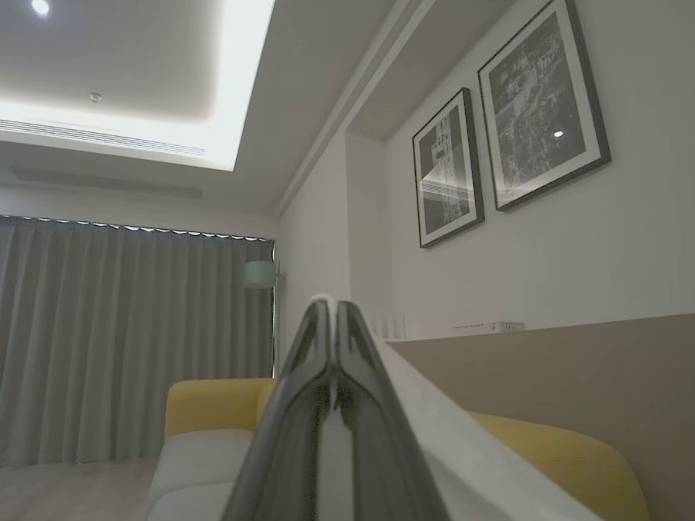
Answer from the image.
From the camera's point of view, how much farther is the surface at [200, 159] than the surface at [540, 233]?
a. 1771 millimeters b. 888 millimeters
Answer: a.
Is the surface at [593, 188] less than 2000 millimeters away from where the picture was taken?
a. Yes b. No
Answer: a.
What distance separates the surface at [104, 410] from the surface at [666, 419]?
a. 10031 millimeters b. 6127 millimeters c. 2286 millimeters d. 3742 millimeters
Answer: d.
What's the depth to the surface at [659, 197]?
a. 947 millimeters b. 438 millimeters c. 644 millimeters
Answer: a.
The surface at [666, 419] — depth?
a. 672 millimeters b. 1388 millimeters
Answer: a.
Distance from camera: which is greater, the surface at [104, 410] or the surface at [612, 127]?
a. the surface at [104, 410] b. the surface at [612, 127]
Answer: a.
